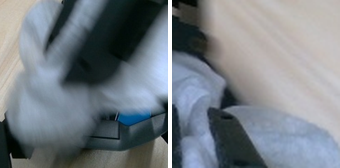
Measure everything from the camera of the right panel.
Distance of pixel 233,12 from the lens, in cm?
21.2 cm
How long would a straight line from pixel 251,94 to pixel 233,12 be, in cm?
5.7 cm
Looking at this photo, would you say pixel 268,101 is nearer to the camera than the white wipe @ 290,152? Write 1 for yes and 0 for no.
0
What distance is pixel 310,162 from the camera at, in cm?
9.8 cm
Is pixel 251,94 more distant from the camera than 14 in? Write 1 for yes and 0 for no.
0
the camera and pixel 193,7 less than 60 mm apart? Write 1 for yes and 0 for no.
0
